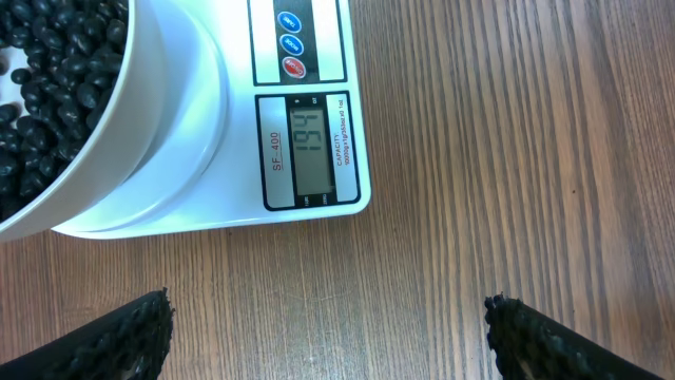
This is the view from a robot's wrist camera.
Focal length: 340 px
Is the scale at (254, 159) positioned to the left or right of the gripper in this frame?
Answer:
left
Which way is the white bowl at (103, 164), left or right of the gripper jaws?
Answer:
left
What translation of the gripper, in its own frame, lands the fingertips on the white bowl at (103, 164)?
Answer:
left: 86 millimeters, up: 26 millimeters, forward: 46 millimeters
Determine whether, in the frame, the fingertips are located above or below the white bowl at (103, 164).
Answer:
below
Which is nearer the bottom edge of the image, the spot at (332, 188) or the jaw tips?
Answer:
the jaw tips
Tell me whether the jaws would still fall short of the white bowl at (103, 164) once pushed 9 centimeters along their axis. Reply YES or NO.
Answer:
NO
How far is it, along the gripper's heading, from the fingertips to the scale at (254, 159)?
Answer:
roughly 113 millimeters
